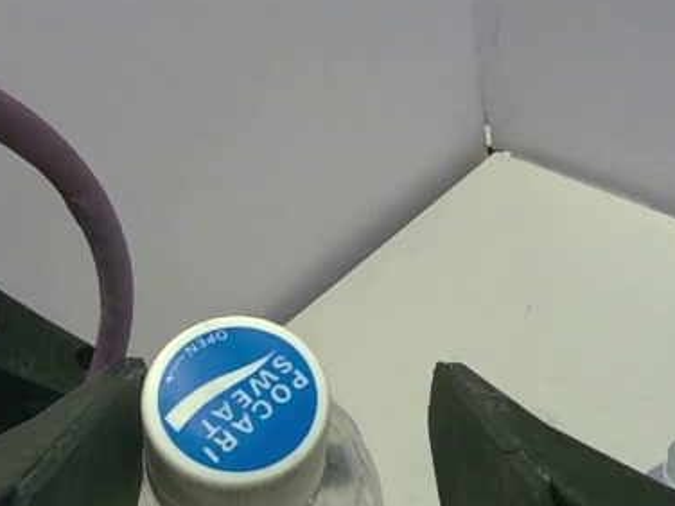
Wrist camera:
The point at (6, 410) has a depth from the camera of 8.2 inches.
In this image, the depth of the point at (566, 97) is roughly 33.1 inches.
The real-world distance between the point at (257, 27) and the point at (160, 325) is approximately 11.3 inches.
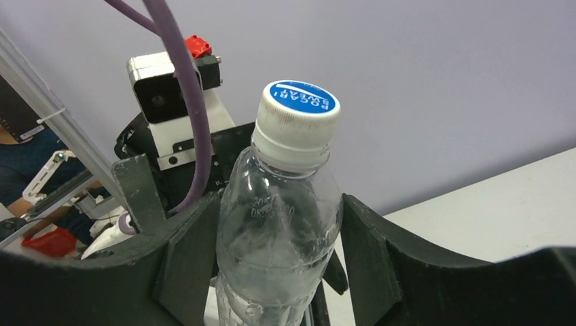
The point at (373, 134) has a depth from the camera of 24.8 inches.
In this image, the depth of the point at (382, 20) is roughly 20.3 inches.
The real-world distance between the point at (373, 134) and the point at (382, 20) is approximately 8.7 inches.
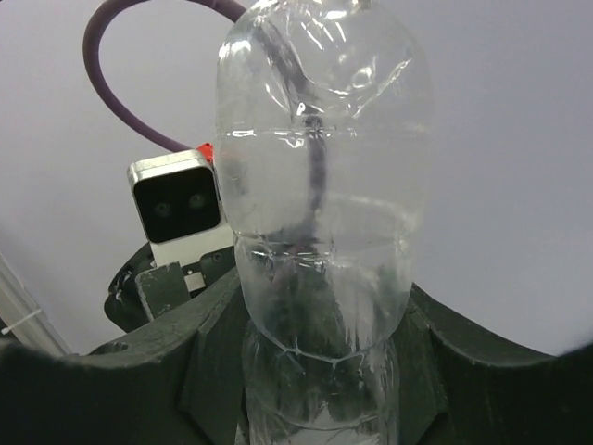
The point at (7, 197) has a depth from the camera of 23.4 inches.
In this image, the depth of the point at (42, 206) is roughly 23.4 inches.
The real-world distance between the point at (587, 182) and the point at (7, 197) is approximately 33.9 inches.
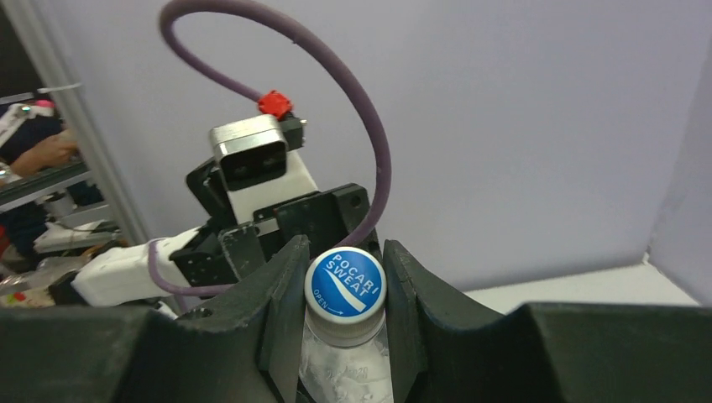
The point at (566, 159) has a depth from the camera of 26.5 inches.
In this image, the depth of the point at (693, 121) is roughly 25.3 inches.
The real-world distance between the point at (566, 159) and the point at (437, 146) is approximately 9.8 inches.
